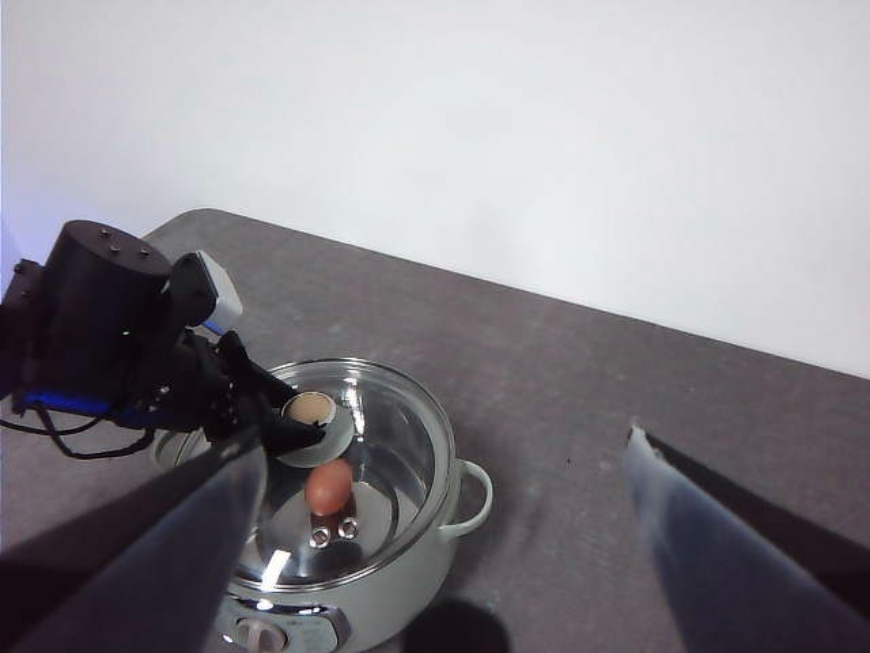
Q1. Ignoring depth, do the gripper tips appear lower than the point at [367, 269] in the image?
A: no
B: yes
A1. B

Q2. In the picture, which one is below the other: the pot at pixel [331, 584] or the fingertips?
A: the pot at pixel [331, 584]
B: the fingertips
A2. A

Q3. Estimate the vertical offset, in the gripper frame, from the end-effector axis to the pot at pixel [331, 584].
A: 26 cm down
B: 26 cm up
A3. A

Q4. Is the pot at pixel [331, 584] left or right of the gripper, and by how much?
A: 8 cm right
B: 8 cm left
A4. B

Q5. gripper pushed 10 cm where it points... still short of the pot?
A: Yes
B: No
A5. A

